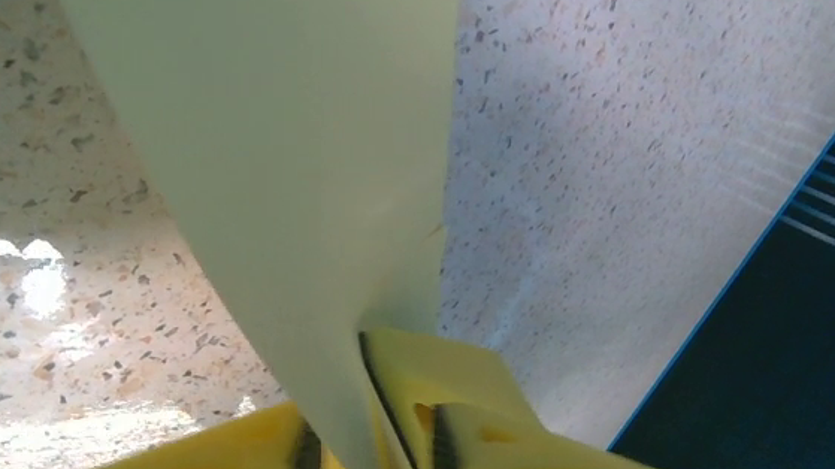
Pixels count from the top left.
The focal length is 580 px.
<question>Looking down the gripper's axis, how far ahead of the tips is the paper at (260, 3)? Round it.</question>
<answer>The along-axis distance from the fingertips to the paper at (260, 3) works out to 3 centimetres.</answer>
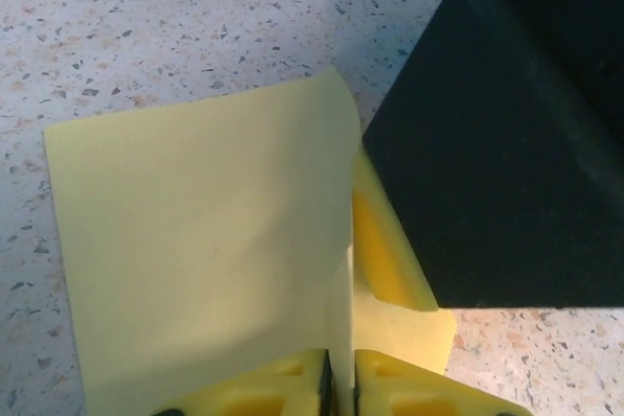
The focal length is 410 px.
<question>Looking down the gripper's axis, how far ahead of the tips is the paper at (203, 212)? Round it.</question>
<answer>The along-axis distance from the fingertips to the paper at (203, 212) works out to 4 centimetres.</answer>
